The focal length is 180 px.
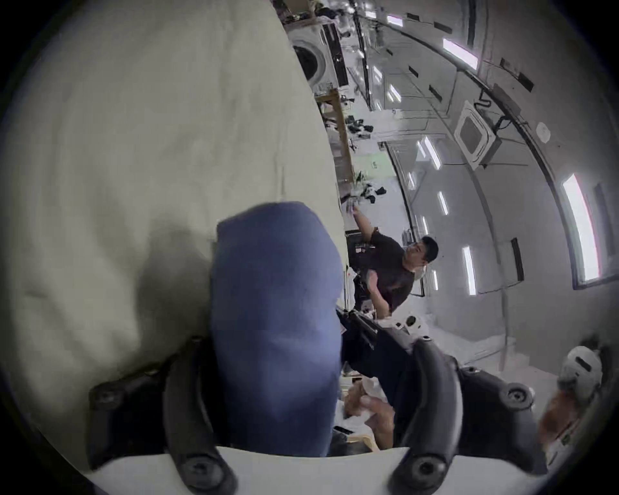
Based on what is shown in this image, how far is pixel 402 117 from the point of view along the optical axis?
506.2 centimetres

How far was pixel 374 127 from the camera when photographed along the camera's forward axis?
18.192 feet

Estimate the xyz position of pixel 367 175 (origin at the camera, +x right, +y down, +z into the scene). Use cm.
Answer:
(167.5, -211.1, 493.9)

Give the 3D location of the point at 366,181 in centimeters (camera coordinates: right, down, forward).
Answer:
(146.5, -170.9, 440.9)

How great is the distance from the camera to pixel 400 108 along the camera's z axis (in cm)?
548.0

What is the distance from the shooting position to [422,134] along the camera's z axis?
5.484 m

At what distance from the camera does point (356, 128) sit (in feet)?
12.200

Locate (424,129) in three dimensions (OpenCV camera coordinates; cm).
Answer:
(447.2, -460.4, 524.9)

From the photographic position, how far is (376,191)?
13.779 feet

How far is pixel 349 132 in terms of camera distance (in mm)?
3878

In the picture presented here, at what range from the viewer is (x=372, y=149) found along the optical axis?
5.943m

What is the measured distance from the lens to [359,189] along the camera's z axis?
419.2 centimetres
